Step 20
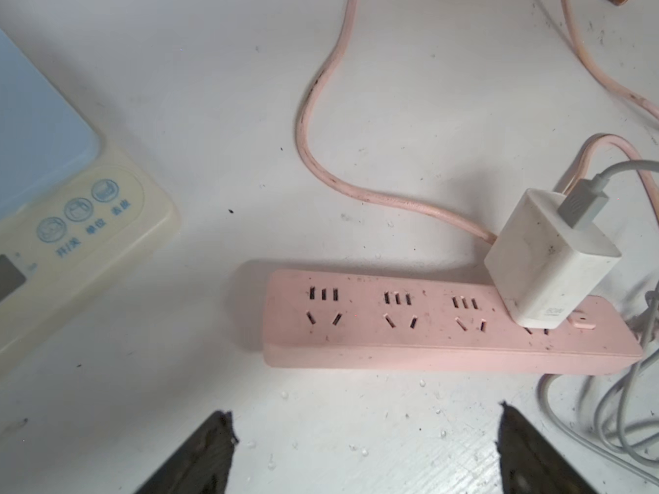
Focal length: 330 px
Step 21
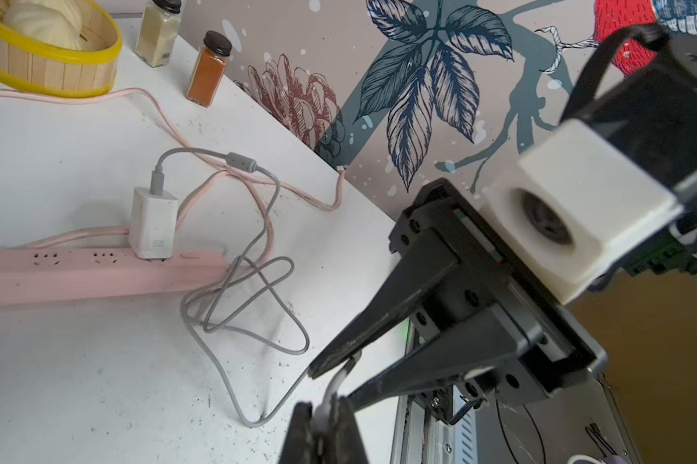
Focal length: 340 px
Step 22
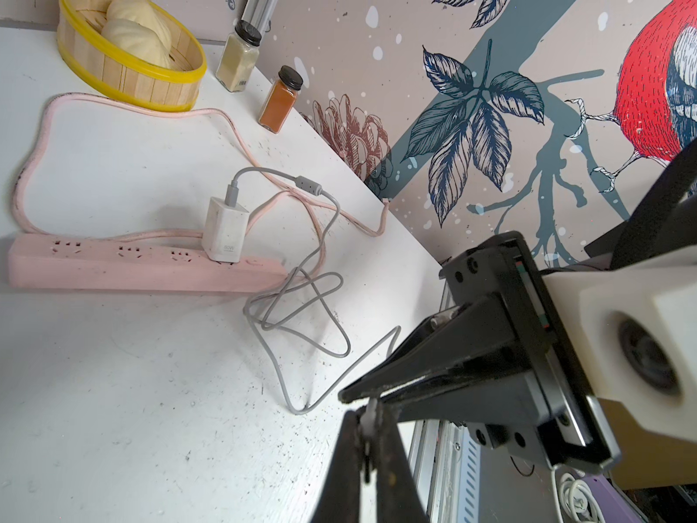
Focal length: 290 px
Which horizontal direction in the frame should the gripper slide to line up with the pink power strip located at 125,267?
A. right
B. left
B

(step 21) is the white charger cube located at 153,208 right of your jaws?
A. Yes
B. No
B

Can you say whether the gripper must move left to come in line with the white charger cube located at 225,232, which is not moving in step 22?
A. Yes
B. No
A

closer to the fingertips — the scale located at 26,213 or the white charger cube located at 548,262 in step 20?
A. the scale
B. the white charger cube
B

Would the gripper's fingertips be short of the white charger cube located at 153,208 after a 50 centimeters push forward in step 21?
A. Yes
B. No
B

